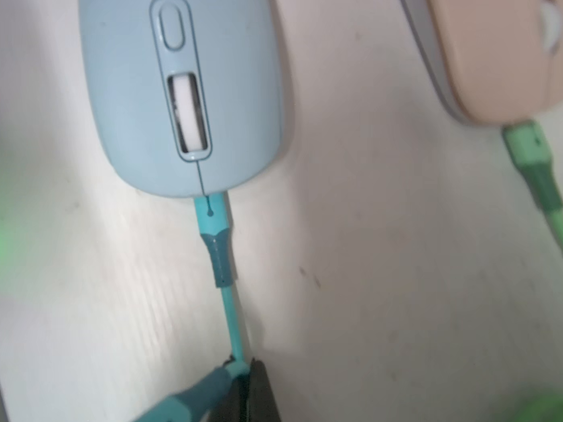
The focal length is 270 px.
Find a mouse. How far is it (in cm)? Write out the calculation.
Location: (184, 76)
Edges: (88, 92), (281, 82)
Size in the image = √((281 - 88)² + (92 - 82)²) = 193 px
True size ≈ 6.1 cm
Depth = focal length × true size / size in the image = 270 × 6.1 / 193 = 8.5 cm
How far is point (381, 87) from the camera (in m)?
0.10
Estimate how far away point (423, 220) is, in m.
0.10
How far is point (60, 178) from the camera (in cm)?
9.4
